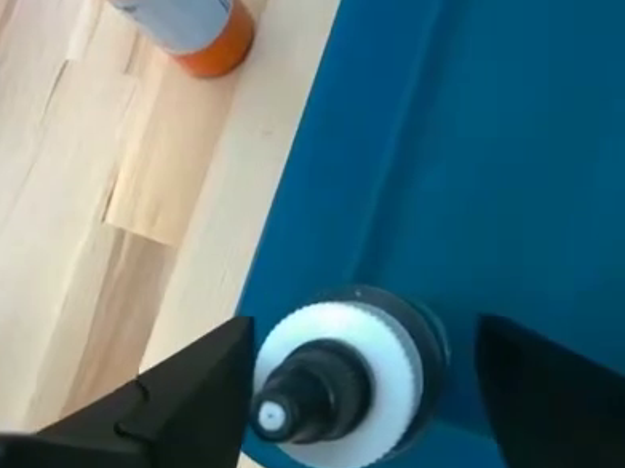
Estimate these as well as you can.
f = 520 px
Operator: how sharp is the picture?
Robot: it's a bit soft overall, and the gripper fingers are noticeably blurry.
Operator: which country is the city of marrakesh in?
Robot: morocco
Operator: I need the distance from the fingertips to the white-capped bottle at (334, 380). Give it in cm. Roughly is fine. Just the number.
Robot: 4
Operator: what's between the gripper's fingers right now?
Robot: a bottle-like object with a black tip
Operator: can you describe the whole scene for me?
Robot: a wrist camera looks down at a pale wooden surface with a big blue surface beside it. a round object with a white ridged ring and a black tip sits between two dark gripper fingers. part of a light-coloured container with an orange end shows near the top left.
